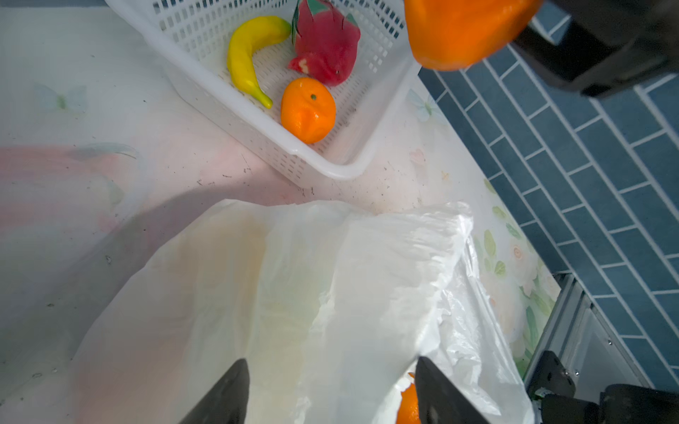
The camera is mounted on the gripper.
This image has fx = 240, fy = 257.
Reading the image line by line, starting at the top like a page of text, which of the yellow banana or the orange at (307, 105) comes earlier?
The yellow banana.
Which vertical edge of the frame is the closest one to the white perforated basket at (185, 28), right or left?
Left.
With the camera's rightward direction counted as positive, is the sideways correction the gripper needs to line up with the yellow banana positive or negative?
Negative.
If I draw an arrow from the gripper to the yellow banana, does it point left or right?
Left.
